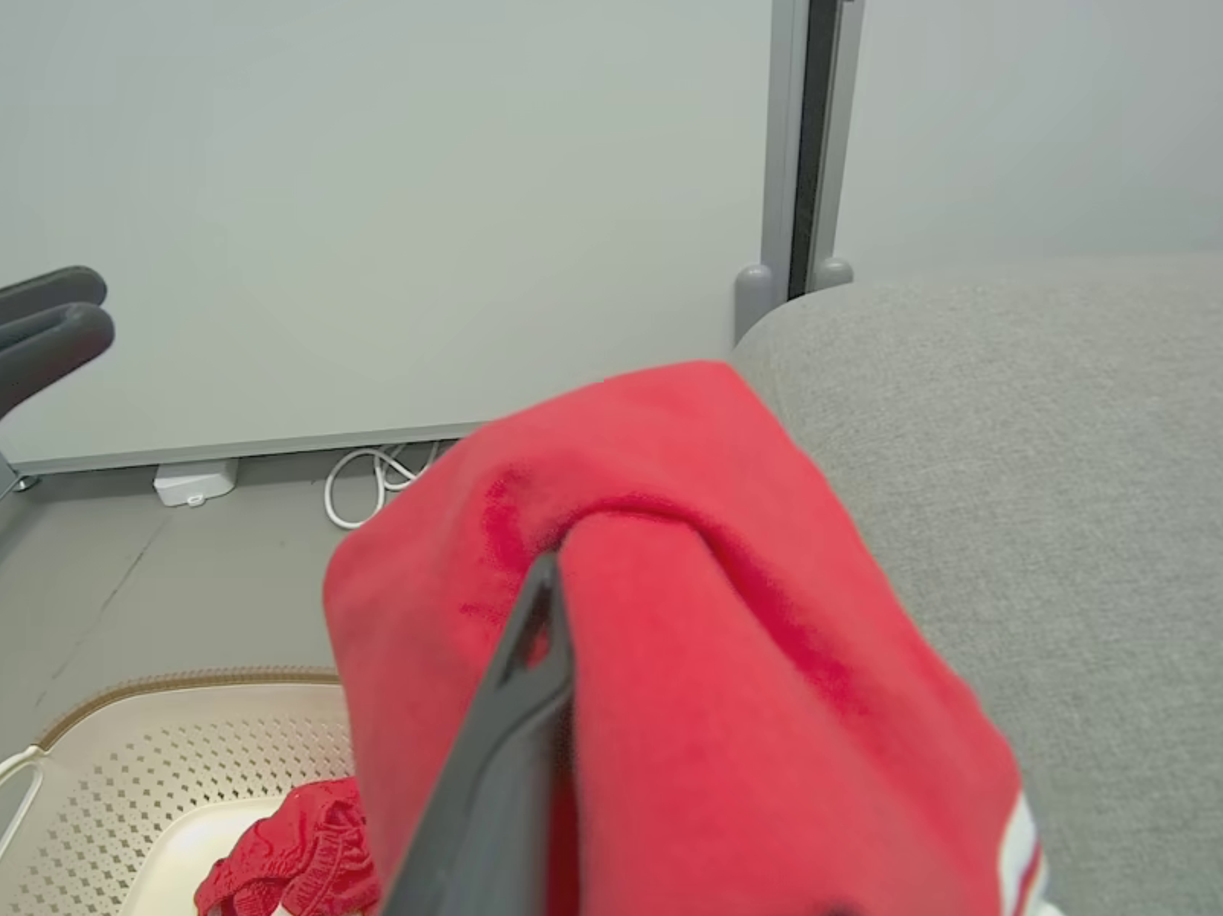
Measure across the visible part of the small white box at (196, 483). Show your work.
Actual size ≈ 9.8 cm
Endpoints: (156, 487), (233, 480)
Size in pixels = sqrt((233 - 156)^2 + (487 - 480)^2) = 77 px
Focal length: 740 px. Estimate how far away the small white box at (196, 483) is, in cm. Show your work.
Depth = focal length * actual size / size in pixels = 740 * 9.8 / 77 = 94.2 cm
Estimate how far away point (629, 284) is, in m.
0.78
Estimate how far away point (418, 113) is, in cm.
67.1
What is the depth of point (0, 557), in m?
0.93
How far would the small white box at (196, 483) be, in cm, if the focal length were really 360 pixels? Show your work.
Depth = focal length * actual size / size in pixels = 360 * 9.8 / 77 = 45.8 cm
